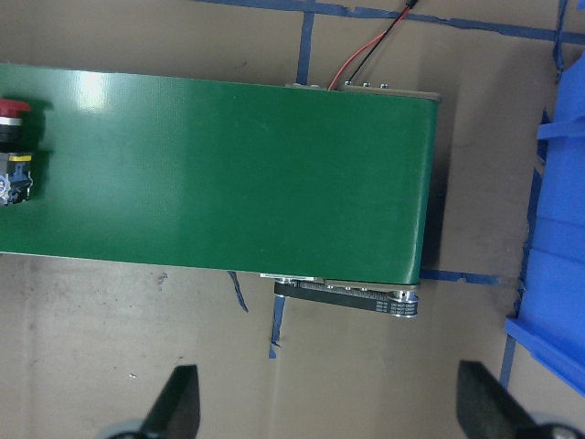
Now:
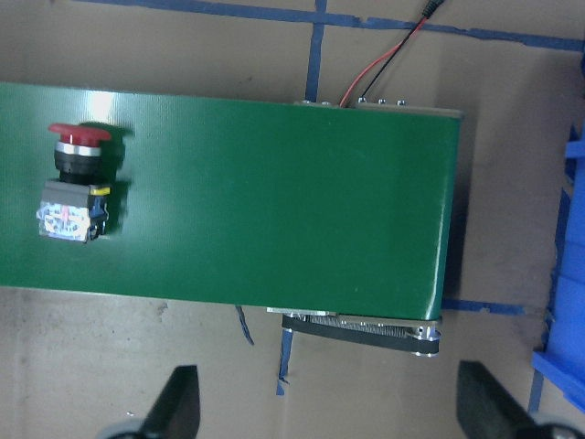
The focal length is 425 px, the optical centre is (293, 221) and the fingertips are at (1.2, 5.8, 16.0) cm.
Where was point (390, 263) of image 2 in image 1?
[373, 233]
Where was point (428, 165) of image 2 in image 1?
[408, 144]
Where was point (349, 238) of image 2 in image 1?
[334, 209]
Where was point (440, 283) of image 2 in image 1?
[418, 250]
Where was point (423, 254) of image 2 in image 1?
[403, 224]
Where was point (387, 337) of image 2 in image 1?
[370, 300]
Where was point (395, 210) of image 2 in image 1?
[377, 184]
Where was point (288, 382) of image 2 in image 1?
[280, 346]
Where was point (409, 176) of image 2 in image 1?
[391, 153]
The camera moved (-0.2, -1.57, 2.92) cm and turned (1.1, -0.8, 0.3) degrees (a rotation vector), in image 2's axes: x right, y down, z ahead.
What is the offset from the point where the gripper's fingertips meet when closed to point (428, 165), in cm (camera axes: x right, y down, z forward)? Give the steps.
In image 1: (408, 144)
Lens distortion: small
Corrected for the turn = (408, 144) rotated by (-1.1, 0.8, -0.3) degrees = (414, 152)
Shift in x = 414 - 428 = -14 px
Pixels from centre = 414 - 293 = 121 px
Depth = (focal length × move right - pixels from centre × move ahead) / shift = (425 × (-0.2) - 121 × 2.92) / (-14) = (-85 - 353.32) / (-14) = -438.32 / (-14) = 31.3 cm
Right of the camera = (x - centre x) × depth / focal length = (428 - 293) × 31.3 / 425 = 9.9 cm
Down from the camera = (y - centre y) × depth / focal length = (165 - 221) × 31.3 / 425 = -4.1 cm
From the fingertips = (right, down, depth) - fingertips = (9.9, -4.1, 31.3) - (1.2, 5.8, 16.0) = (8.7, -9.9, 15.3) cm
Is that point where the fingertips would close? no
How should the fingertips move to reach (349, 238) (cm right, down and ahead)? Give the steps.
In image 1: (334, 209)
Lens distortion: small
Corrected for the turn = (334, 209) rotated by (-1.1, 0.8, -0.3) degrees = (340, 217)
Shift in y = 217 - 238 = -21 px
Pixels from centre = 217 - 221 = -4 px
Depth = (focal length × move down - pixels from centre × move ahead) / shift = (425 × (-1.57) - (-4) × 2.92) / (-21) = (-667.25 - (-11.68)) / (-21) = -655.57 / (-21) = 31.2 cm
Right of the camera = (x - centre x) × depth / focal length = (349 - 293) × 31.2 / 425 = 4.1 cm
Down from the camera = (y - centre y) × depth / focal length = (238 - 221) × 31.2 / 425 = 1.2 cm
From the fingertips = (right, down, depth) - fingertips = (4.1, 1.2, 31.2) - (1.2, 5.8, 16.0) = (2.9, -4.6, 15.2) cm
Is that point where the fingertips would close? no
